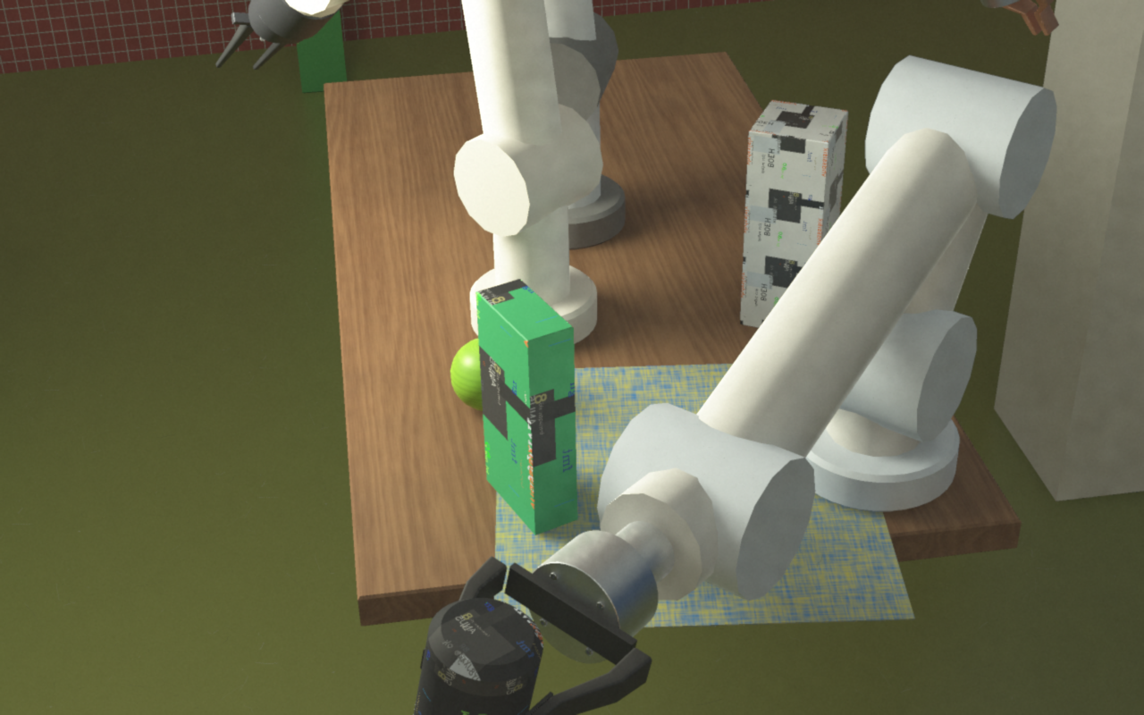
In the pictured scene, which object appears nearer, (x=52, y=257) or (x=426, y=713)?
(x=426, y=713)

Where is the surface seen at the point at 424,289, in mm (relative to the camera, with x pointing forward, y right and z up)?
(1513, -141, 65)

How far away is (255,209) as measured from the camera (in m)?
3.502

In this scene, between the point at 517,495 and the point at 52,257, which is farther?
the point at 52,257

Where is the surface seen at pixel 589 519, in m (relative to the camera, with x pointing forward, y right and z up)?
(1.215, 0.013, -0.124)

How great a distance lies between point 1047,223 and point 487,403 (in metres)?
1.552

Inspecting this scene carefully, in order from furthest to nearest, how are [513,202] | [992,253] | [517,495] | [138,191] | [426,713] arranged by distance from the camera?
[138,191]
[992,253]
[513,202]
[517,495]
[426,713]

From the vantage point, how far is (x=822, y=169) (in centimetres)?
133.6

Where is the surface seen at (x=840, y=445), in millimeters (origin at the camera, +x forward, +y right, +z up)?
(1230, 207, -68)

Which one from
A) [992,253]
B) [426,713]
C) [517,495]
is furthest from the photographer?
[992,253]

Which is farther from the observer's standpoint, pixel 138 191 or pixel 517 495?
pixel 138 191

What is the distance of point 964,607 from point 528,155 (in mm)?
1342

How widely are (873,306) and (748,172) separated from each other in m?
0.303

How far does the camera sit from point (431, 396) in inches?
53.58

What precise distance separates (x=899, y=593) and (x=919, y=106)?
35.4cm

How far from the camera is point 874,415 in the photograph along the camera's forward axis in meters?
1.183

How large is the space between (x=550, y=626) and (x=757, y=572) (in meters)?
0.151

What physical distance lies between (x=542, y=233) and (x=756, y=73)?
282.3 cm

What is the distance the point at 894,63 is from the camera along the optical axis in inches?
162.17

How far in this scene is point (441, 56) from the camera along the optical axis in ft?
13.833

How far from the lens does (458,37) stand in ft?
14.209

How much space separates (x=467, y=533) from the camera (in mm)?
1206

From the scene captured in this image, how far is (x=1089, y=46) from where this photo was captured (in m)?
2.308
